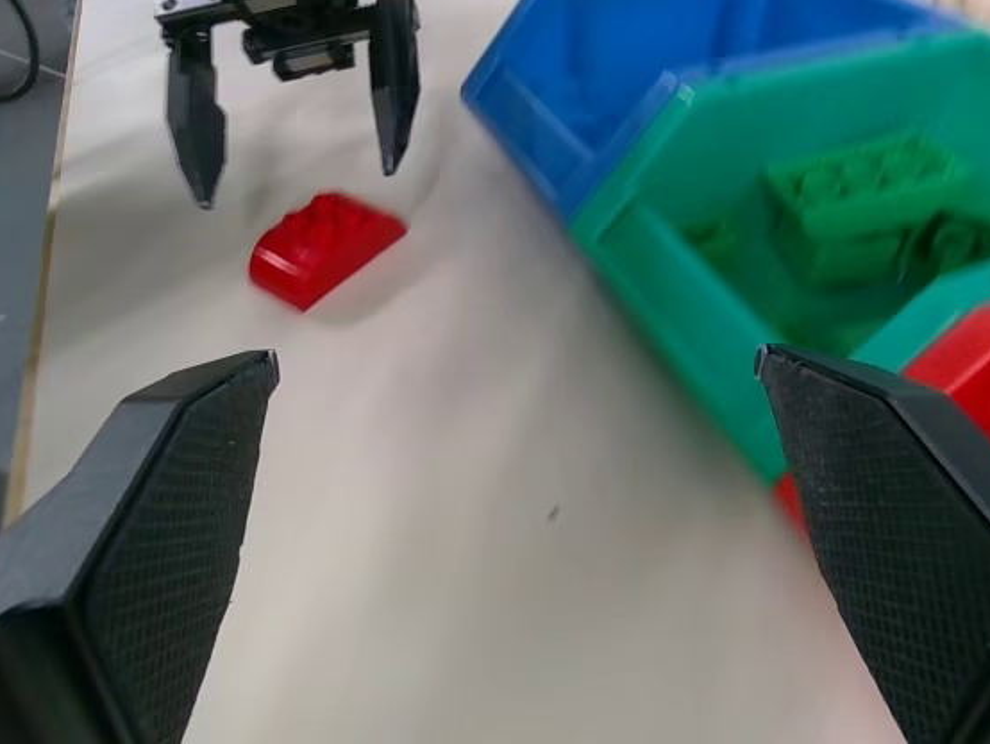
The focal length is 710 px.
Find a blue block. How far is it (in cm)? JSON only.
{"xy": [594, 50], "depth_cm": 33.5}
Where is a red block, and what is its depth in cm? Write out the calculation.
Pixel: (324, 242)
Endpoints: (264, 287), (371, 206)
Size in pixels = √((371 − 264)² + (287 − 206)²) = 134 px
Actual size ≈ 5.4 cm
Distance from the camera = focal length × actual size ÷ size in pixels = 710 × 5.4 ÷ 134 = 28.6 cm
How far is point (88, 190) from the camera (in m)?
0.329
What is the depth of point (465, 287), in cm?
27.9
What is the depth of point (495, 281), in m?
0.280
